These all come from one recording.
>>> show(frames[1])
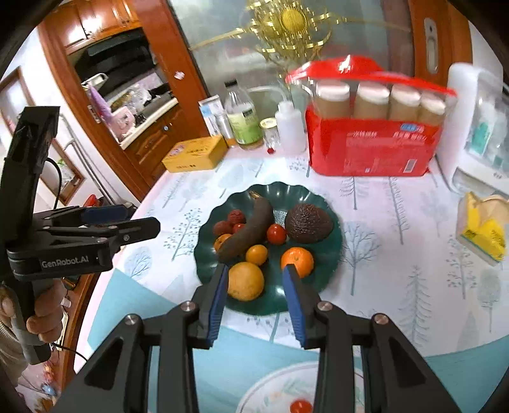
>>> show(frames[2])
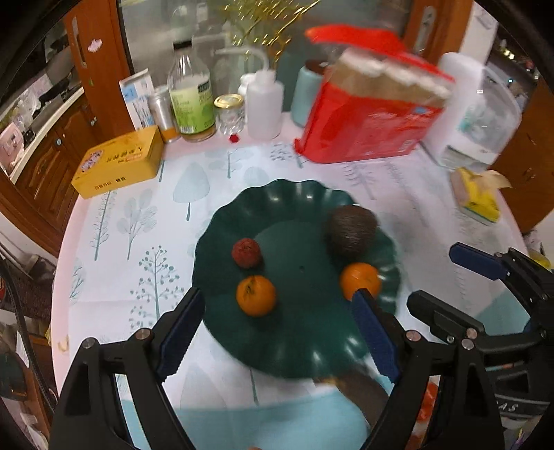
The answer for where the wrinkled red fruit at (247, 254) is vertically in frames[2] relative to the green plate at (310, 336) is up.
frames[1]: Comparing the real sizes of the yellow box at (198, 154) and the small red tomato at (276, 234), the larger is the yellow box.
